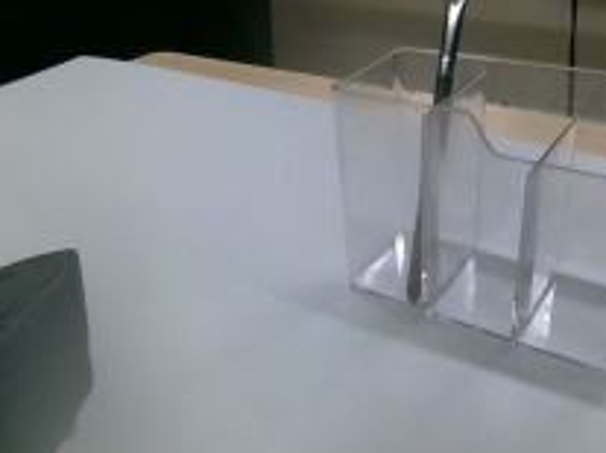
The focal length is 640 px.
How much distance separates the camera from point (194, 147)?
approx. 46.4 centimetres
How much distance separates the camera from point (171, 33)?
approx. 155.8 centimetres
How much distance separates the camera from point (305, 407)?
approx. 24.5 centimetres
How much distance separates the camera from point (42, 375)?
approx. 7.8 centimetres
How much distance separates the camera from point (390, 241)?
approx. 27.6 centimetres
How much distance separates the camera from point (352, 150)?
approx. 26.4 centimetres
